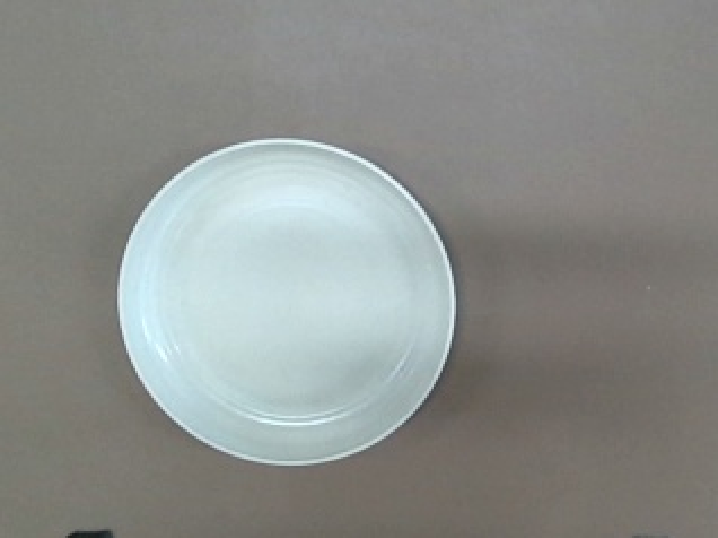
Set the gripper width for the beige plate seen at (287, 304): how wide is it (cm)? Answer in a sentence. The real width of the beige plate seen at (287, 304) is roughly 19.8 centimeters.
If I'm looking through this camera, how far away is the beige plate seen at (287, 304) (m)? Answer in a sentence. The depth of the beige plate seen at (287, 304) is 0.537 meters.
